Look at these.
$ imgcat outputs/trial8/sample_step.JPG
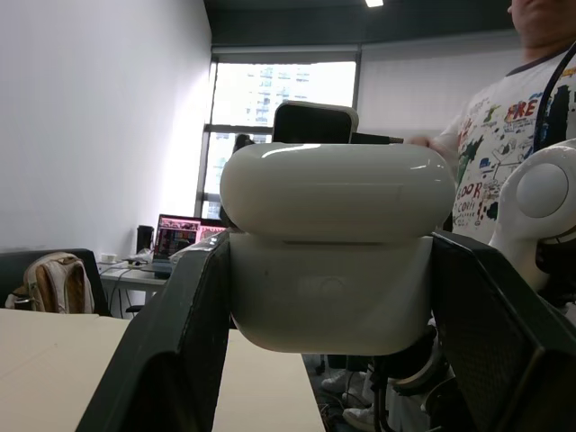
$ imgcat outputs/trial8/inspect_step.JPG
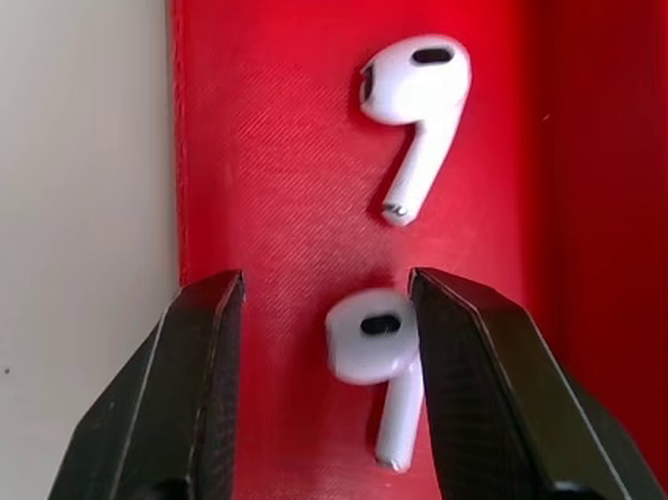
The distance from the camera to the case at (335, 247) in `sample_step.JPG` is 8.8 centimeters.
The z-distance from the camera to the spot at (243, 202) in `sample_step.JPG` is 8.1 centimeters.
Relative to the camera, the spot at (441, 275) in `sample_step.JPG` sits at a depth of 8.6 centimeters.
